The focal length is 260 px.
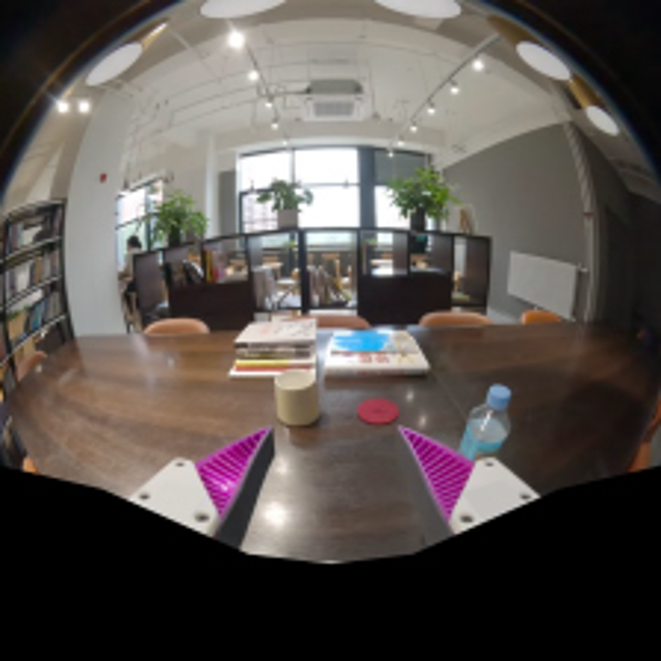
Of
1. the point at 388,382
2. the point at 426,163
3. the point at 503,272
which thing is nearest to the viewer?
the point at 388,382

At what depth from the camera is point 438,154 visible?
4981mm

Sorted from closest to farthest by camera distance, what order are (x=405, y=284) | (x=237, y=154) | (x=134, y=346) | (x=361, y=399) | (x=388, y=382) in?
(x=361, y=399) < (x=388, y=382) < (x=134, y=346) < (x=405, y=284) < (x=237, y=154)

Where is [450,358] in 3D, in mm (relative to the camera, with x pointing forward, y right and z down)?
(745, 371, 90)

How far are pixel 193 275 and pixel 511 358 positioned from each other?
207.7 centimetres

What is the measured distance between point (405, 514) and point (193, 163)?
21.973 feet

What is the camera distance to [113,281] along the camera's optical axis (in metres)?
2.208

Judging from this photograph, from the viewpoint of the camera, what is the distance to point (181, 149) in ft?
13.689

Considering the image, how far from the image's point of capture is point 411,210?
1.806 m

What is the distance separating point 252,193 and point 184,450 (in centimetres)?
651.1

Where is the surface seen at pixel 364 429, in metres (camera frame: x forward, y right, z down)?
(0.478, 0.065, 0.195)

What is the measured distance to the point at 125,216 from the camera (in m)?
4.588

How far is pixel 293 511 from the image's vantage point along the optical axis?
29.9 cm

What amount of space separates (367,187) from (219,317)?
5357 millimetres

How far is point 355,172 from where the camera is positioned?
5484mm

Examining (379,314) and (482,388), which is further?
(379,314)

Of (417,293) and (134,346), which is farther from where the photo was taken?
(417,293)

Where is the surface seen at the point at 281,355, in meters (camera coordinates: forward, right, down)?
(0.704, -0.137, 0.071)

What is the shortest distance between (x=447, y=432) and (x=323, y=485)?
26.0 cm

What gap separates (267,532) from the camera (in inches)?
10.21

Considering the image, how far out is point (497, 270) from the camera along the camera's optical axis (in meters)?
3.833

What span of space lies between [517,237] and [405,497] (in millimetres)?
4347

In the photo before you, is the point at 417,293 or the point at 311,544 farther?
the point at 417,293
